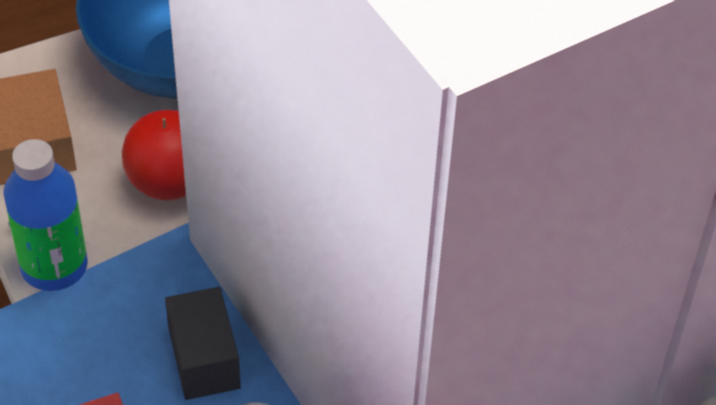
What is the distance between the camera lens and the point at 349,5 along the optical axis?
0.901 m

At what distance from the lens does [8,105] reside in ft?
4.686

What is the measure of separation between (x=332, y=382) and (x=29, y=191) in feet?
0.916

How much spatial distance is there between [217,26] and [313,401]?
314 millimetres

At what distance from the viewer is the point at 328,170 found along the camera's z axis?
1035 mm

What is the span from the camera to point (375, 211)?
991mm

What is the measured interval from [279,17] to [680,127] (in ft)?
0.803

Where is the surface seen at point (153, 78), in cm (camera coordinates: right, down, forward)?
(-17.3, -10.5, 142.1)

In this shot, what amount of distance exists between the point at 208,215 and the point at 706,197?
0.421 m

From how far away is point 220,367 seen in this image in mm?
1279

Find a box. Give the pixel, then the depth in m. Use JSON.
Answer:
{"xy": [203, 342], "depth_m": 1.282}

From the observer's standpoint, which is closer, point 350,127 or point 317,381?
point 350,127

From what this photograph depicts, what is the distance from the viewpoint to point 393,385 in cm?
109.0

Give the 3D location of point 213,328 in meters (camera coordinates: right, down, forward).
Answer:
(-0.111, 0.097, 1.291)

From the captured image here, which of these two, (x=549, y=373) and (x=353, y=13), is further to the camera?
(x=549, y=373)

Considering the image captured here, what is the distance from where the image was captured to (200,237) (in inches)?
53.84

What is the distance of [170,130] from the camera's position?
1383 mm

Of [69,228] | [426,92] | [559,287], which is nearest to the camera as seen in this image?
[426,92]
